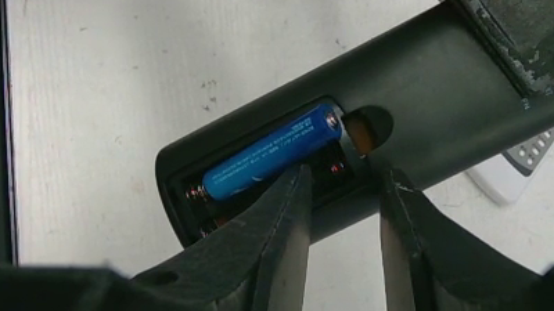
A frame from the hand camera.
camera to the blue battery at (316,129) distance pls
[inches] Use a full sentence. The distance from the camera to the blue battery is 5.8 inches.
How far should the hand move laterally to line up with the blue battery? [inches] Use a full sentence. To line the gripper up with the blue battery, it needs to move 0.3 inches left.
